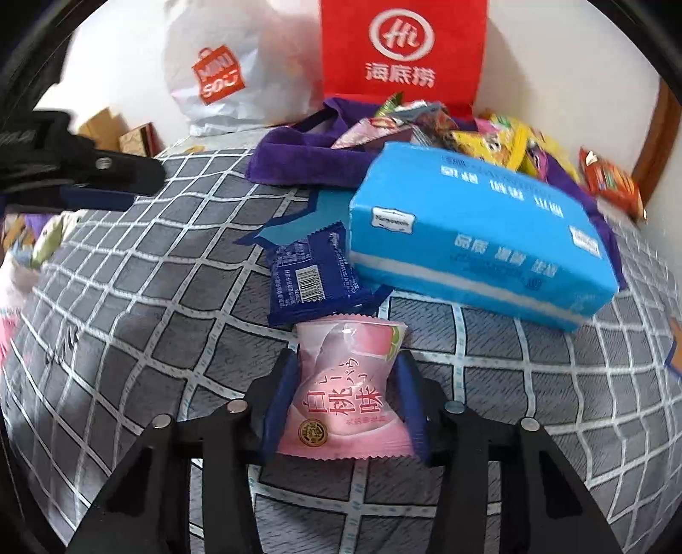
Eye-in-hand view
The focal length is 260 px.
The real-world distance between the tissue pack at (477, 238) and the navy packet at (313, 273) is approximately 8 centimeters.
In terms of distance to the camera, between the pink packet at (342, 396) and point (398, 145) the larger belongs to point (398, 145).
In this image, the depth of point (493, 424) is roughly 7 centimeters.
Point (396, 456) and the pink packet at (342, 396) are 3 centimeters apart.
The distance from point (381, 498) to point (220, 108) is 49 centimeters.
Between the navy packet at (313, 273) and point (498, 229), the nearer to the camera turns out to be point (498, 229).
